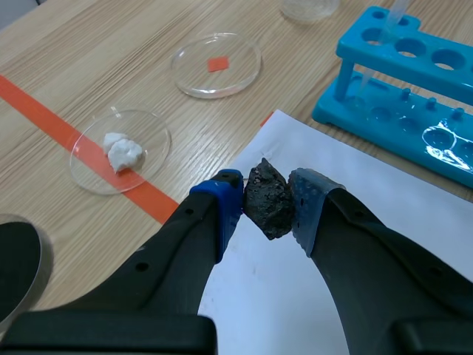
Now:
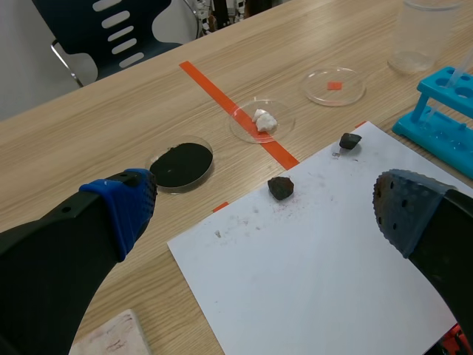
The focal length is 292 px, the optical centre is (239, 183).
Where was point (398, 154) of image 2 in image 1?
[332, 157]
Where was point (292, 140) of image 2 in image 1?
[172, 172]
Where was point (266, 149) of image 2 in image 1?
[134, 200]
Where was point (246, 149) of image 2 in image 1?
[103, 210]
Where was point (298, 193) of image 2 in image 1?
hidden
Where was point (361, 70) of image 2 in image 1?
[249, 31]
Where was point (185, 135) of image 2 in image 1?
out of view
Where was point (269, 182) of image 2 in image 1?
hidden
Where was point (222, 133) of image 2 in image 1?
[60, 189]
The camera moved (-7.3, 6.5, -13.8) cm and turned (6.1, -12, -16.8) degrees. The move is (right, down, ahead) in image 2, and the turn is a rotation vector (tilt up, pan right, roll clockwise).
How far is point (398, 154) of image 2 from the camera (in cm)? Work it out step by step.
Match in image 1: (332, 157)
Lens distortion: small
Without the rotation = (332, 157) rotated by (-6.1, 12, 16.8) degrees = (404, 227)
Shift in y = 227 - 154 = 73 px
Pixels from centre = 227 - 183 = 44 px
Depth = (focal length × move down - pixels from centre × move ahead) / shift = (292 × 6.5 - 44 × (-13.8)) / 73 = (1898 - (-607.2)) / 73 = 2505.2 / 73 = 34.3 cm
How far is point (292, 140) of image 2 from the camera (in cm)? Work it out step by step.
Match in image 1: (172, 172)
Lens distortion: small
Without the rotation = (172, 172) rotated by (-6.1, 12, 16.8) degrees = (235, 193)
Shift in x = 235 - 292 = -57 px
Pixels from centre = 235 - 239 = -4 px
Depth = (focal length × move right - pixels from centre × move ahead) / shift = (292 × (-7.3) - (-4) × (-13.8)) / (-57) = (-2131.6 - 55.2) / (-57) = -2186.8 / (-57) = 38.4 cm
